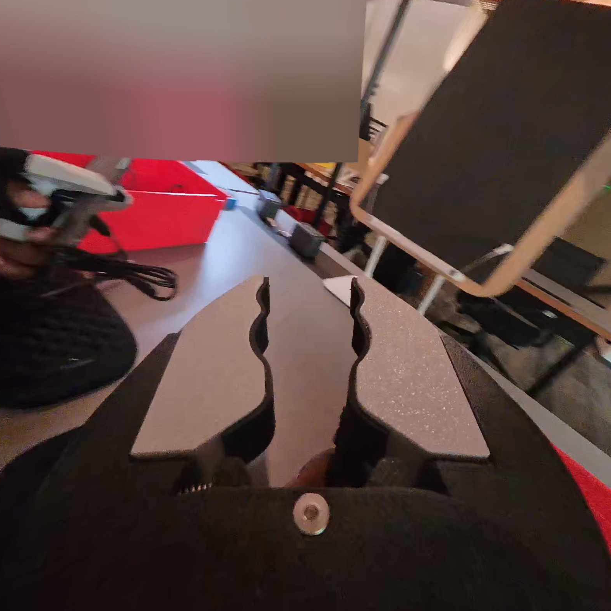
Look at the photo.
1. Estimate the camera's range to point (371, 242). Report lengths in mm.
3687 millimetres or so.
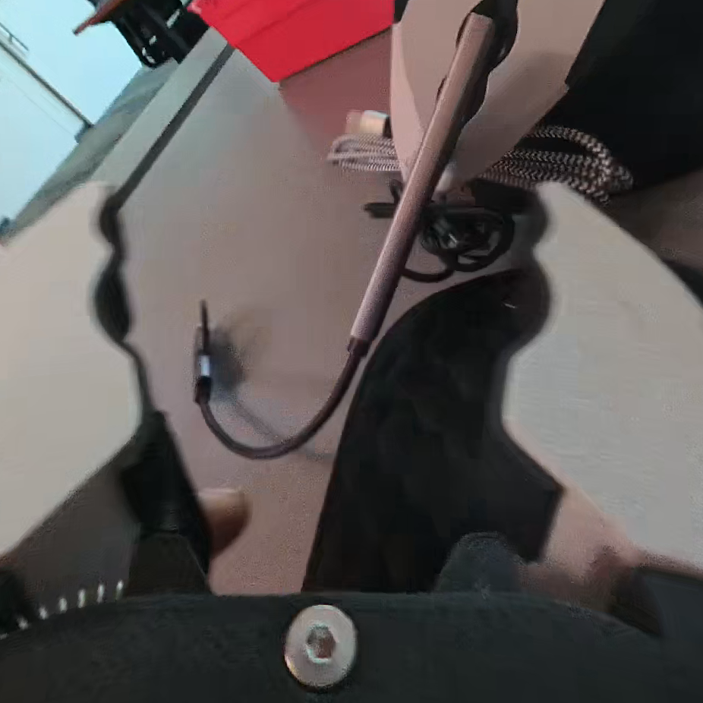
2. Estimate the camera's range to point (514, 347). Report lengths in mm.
197 millimetres or so.
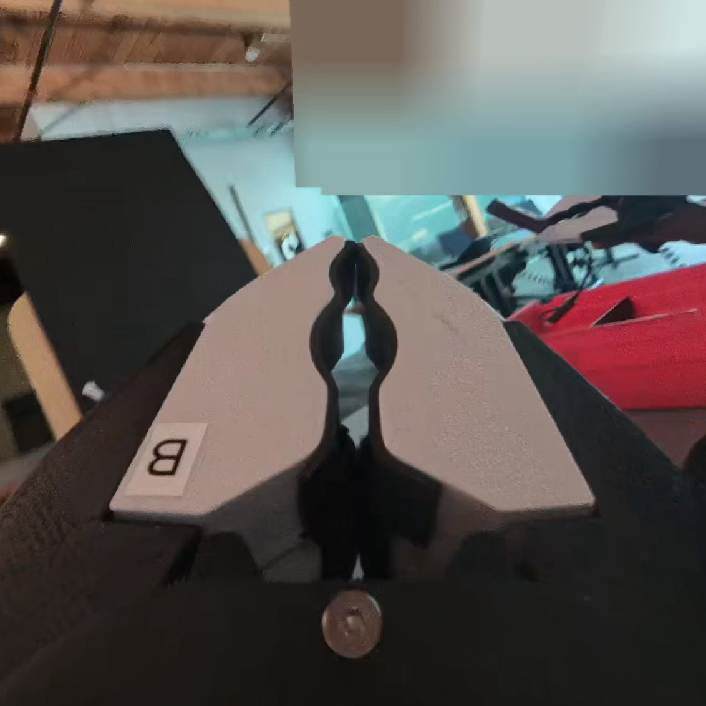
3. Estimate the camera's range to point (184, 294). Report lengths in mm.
679 millimetres or so.
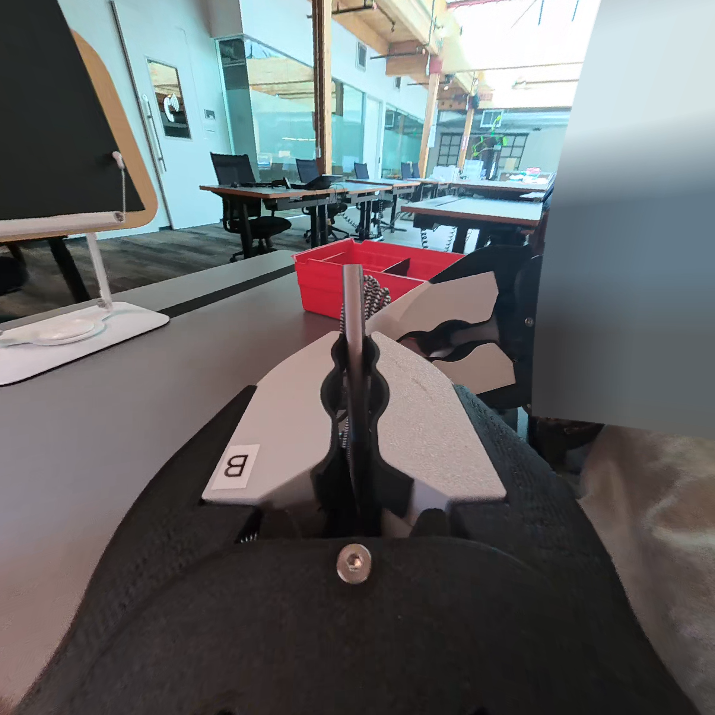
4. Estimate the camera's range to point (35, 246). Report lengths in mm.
3447 millimetres or so.
